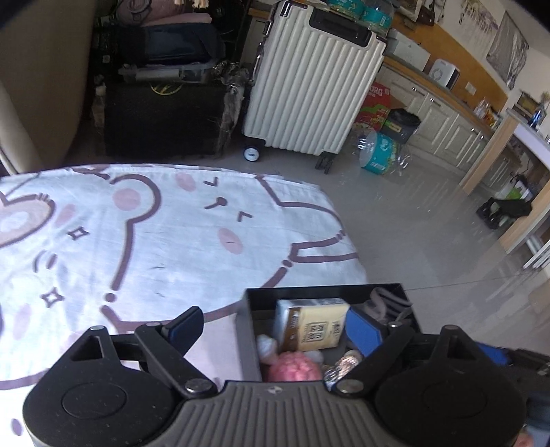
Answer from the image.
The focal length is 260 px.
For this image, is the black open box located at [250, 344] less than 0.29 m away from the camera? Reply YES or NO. YES
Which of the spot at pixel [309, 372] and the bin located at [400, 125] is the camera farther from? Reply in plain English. The bin located at [400, 125] is the more distant one.
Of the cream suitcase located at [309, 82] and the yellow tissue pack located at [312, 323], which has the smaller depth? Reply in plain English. The yellow tissue pack is in front.
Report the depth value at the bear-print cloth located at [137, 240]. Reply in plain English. I'd estimate 0.302 m.
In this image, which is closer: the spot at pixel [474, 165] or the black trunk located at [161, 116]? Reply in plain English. Pretty sure it's the black trunk located at [161, 116].
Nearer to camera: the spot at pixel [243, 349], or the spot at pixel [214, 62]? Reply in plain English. The spot at pixel [243, 349] is nearer the lens.
